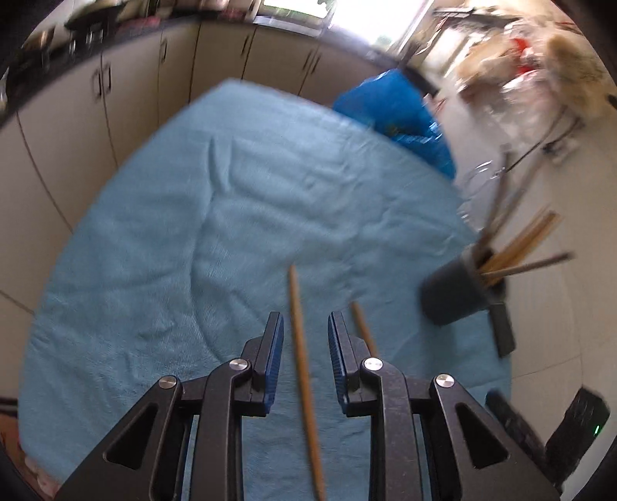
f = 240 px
<question>depth from camera for point column 110, row 219
(Unit: centimeters) No need to be exact.</question>
<answer>~18 centimetres</answer>
<question>Looking at this photo, would you say point column 211, row 423 is nearer to the camera than point column 142, row 258?</question>
<answer>yes</answer>
<question>Looking from the camera, how much further away is point column 274, row 89 than point column 201, row 178 (centimeters)? No need to be exact.</question>
<answer>~90 centimetres</answer>
